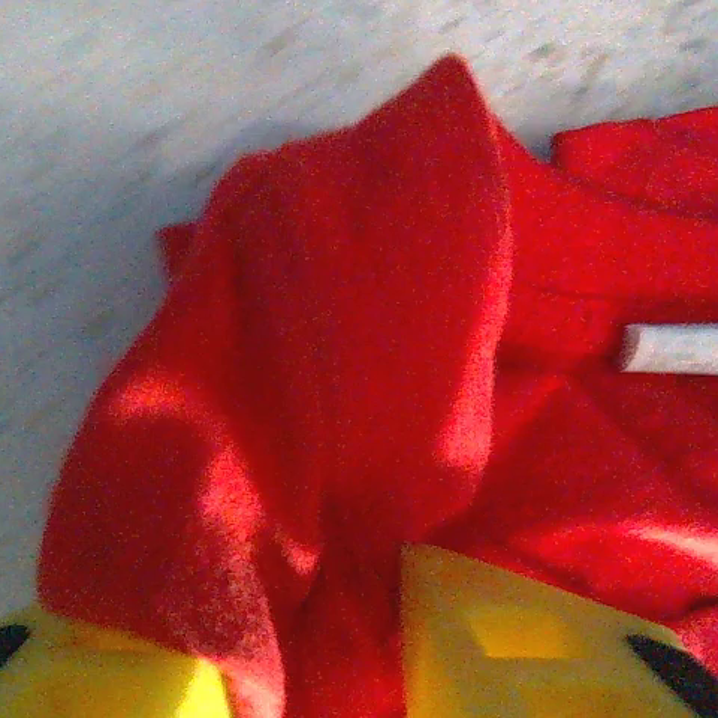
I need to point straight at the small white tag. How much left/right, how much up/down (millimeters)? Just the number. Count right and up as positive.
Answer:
(70, 26)
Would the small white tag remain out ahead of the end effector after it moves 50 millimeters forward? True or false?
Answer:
False
